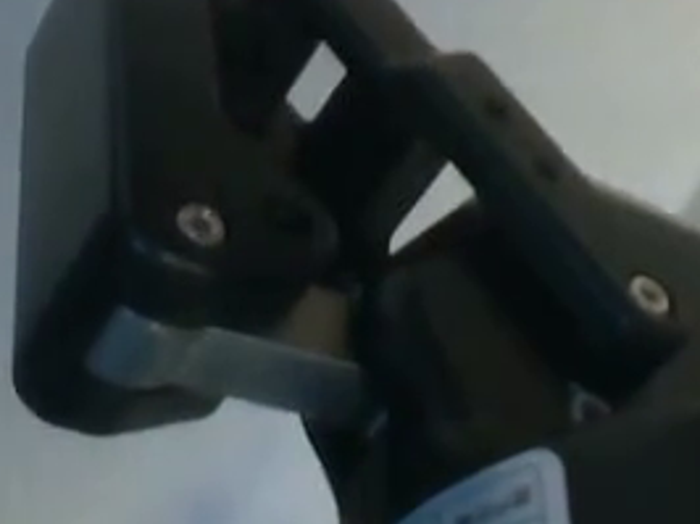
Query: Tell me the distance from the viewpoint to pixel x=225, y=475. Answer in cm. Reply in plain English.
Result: Somewhere near 52.5 cm.
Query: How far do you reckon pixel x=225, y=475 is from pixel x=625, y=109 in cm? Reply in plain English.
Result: Estimated: 19.3 cm.
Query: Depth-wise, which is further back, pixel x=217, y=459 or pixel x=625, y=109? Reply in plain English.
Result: I think pixel x=217, y=459.
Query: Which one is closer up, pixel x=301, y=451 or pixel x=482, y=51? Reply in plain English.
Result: Pixel x=482, y=51 is closest.
